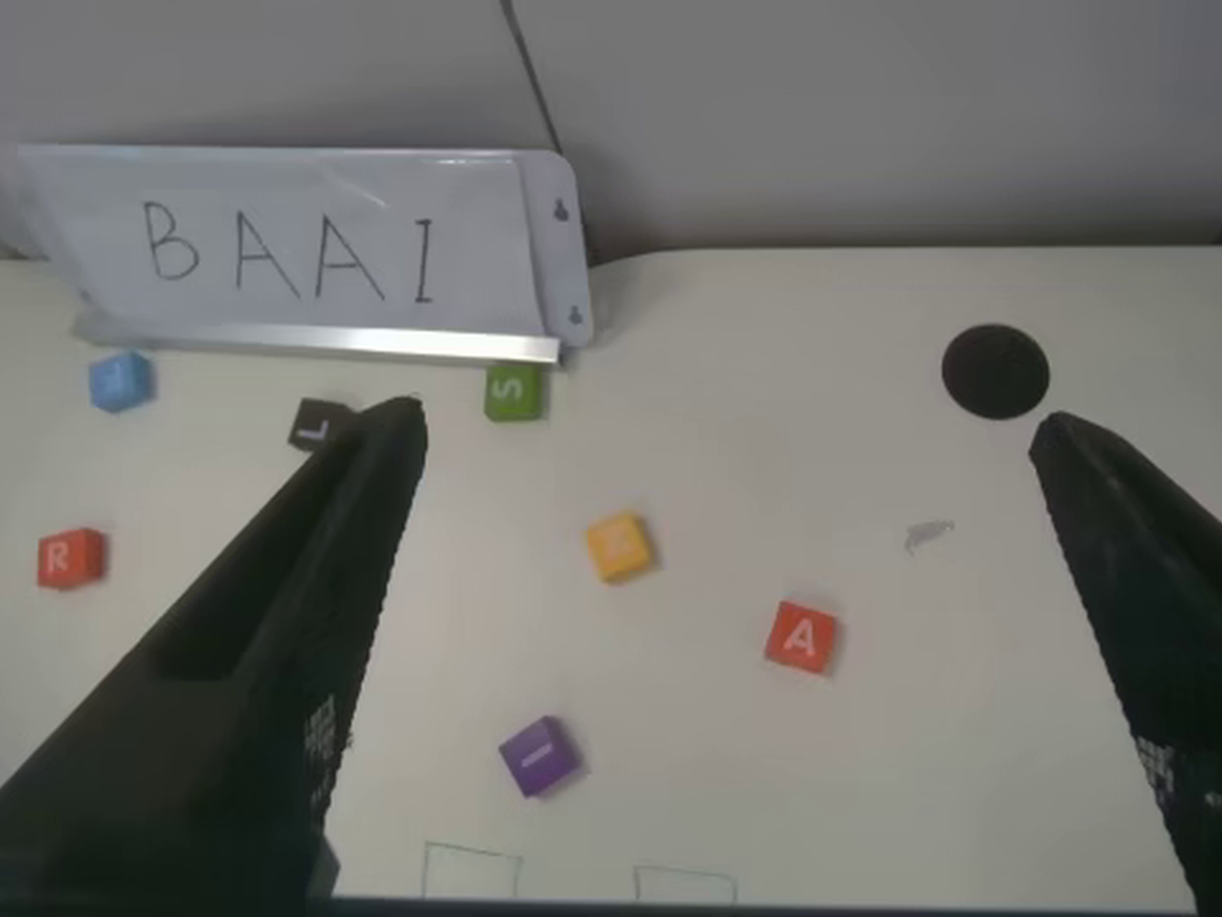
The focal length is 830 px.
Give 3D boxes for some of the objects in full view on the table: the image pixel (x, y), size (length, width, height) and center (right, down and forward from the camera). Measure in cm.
- red letter cube: [72, 559]; [3.2, 3.1, 1.7]; [-32.2, 6.2, 51.4] cm
- white sign board: [166, 245]; [33.3, 7.4, 10.8]; [-17.9, -11.4, 49.7] cm
- blue letter cube: [118, 383]; [3.5, 3.2, 1.6]; [-31.2, -4.8, 54.9] cm

